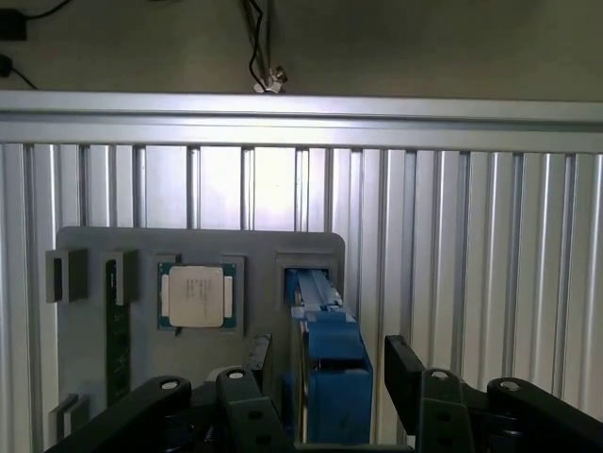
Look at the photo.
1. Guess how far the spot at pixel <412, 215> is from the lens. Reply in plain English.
It's roughly 27.3 cm from the lens.
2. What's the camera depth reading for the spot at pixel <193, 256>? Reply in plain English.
The camera is 26.2 cm from the spot at pixel <193, 256>.
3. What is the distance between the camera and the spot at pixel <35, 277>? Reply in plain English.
Around 26.8 cm.
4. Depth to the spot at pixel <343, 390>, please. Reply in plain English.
Maybe 11.3 cm.
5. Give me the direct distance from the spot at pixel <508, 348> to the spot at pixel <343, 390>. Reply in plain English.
My estimate is 22.3 cm.
